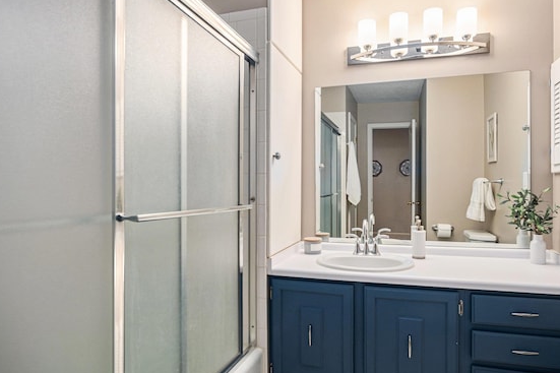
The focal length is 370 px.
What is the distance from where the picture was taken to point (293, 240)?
2.35 meters

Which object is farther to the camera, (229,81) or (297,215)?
(297,215)

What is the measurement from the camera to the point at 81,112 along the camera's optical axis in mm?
968

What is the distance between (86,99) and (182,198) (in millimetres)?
513

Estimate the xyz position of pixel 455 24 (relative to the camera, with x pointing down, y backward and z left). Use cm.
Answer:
(-99, -224, -108)

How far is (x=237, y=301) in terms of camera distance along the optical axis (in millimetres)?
1839

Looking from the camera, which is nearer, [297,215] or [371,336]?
[371,336]

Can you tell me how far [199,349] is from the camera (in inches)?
59.8

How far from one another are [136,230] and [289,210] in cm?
123

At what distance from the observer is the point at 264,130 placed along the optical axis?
1.96 meters

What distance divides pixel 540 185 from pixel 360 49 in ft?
4.44

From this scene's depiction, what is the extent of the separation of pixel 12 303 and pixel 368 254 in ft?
5.90

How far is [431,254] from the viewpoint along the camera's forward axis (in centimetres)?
225

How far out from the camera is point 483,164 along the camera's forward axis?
2.20m

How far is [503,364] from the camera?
5.20 ft

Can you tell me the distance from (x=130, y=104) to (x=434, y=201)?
1880 millimetres

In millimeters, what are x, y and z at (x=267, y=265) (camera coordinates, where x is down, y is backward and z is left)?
(419, -1955, 63)

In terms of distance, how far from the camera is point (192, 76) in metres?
1.46

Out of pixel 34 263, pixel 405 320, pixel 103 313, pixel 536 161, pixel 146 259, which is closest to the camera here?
pixel 34 263

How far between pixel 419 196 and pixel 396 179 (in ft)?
0.59

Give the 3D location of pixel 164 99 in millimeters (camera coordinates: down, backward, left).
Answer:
(-300, -1292, 397)

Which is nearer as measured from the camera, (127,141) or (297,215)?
(127,141)

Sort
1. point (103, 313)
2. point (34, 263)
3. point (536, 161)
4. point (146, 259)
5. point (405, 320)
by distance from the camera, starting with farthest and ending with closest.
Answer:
1. point (536, 161)
2. point (405, 320)
3. point (146, 259)
4. point (103, 313)
5. point (34, 263)
